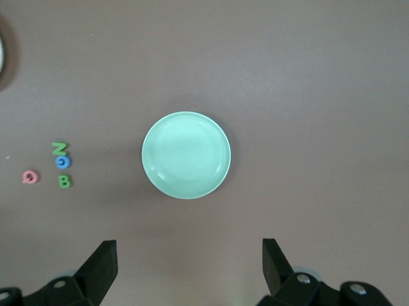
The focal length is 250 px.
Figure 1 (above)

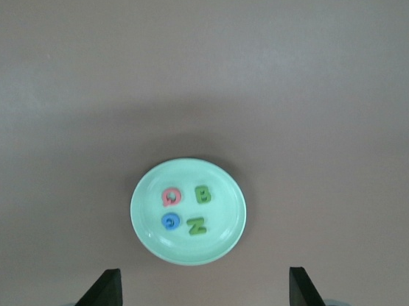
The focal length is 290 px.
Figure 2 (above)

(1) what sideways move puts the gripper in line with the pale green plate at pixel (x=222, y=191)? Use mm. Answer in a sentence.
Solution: That's 12 mm to the right.
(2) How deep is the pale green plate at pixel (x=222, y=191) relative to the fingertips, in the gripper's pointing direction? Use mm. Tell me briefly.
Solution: 334 mm in the pointing direction.
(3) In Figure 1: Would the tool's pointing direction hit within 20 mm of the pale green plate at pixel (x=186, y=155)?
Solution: Nope
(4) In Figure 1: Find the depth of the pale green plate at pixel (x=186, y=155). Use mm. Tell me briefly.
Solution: Estimated at 569 mm.
